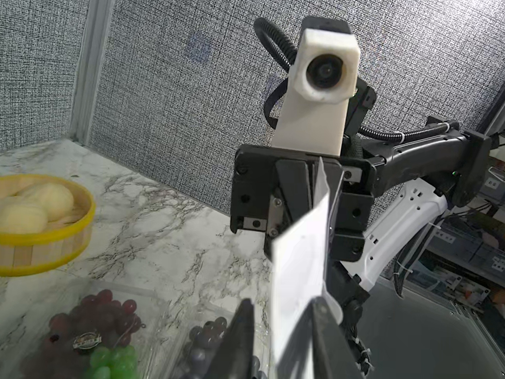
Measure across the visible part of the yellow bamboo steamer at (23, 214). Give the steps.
Real size ≈ 16.1 cm
Edge pixels: (23, 174), (23, 275)
Size in the image = 275 − 174 = 101 px
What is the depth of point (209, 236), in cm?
60.9
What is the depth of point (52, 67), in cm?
62.2
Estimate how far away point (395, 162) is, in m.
0.329
